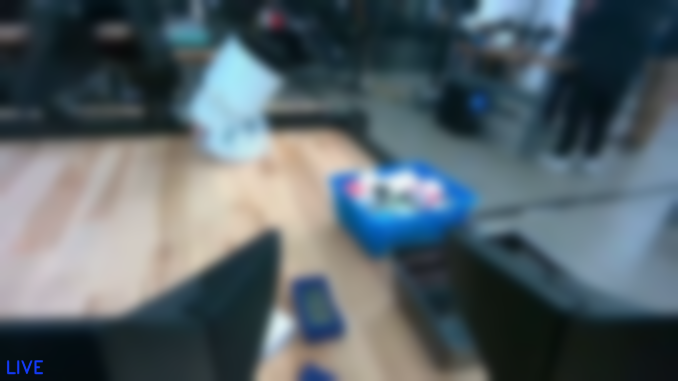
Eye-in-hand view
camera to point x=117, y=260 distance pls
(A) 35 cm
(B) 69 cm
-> A
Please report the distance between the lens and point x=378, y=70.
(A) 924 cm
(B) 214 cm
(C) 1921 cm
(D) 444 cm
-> D
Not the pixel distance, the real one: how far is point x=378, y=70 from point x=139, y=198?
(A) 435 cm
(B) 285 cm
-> A
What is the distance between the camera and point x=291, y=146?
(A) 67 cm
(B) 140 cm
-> A
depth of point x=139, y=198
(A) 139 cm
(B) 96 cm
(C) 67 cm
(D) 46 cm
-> D
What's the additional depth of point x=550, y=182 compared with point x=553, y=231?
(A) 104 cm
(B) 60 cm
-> B
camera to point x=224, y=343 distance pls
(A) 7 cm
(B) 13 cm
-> A
